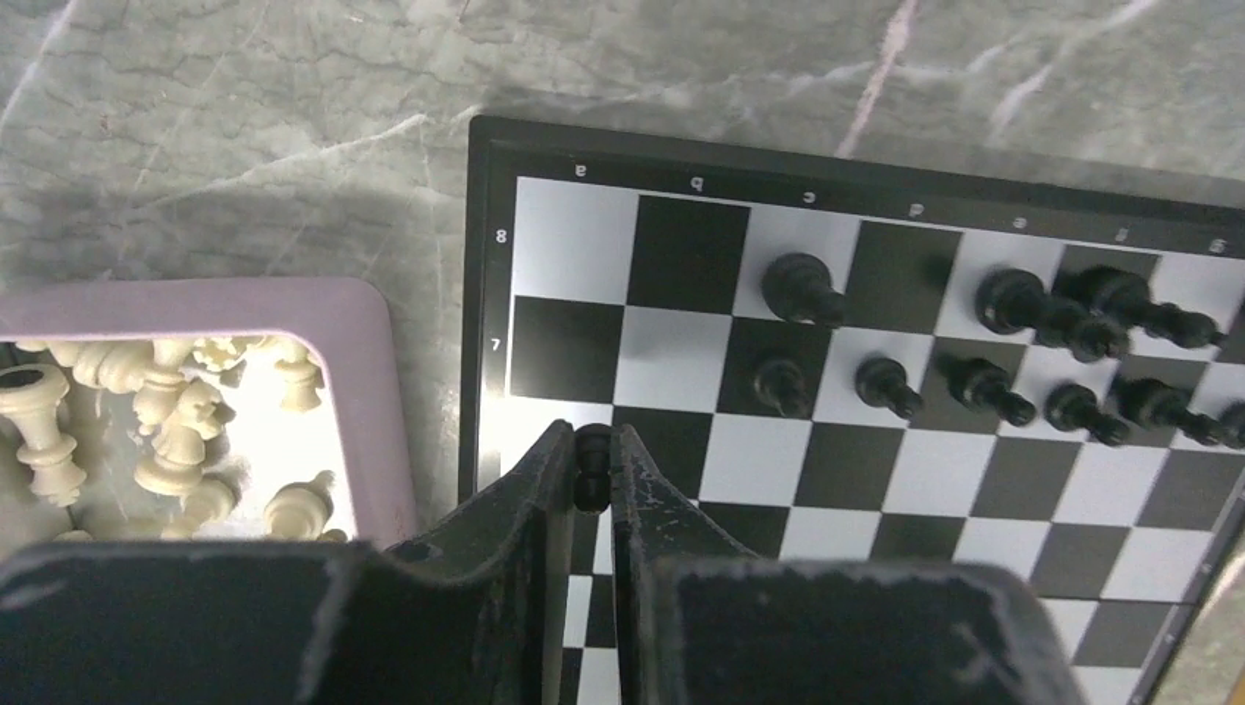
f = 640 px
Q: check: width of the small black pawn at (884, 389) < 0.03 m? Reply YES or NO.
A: YES
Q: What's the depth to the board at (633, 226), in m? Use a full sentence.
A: The distance between the lens and the board at (633, 226) is 0.176 m.
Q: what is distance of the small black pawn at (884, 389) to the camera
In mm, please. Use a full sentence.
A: The small black pawn at (884, 389) lies at roughly 186 mm from the camera.
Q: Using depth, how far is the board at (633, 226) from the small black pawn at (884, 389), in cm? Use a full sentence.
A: Going straight from the board at (633, 226) to the small black pawn at (884, 389) covers 8.8 cm.
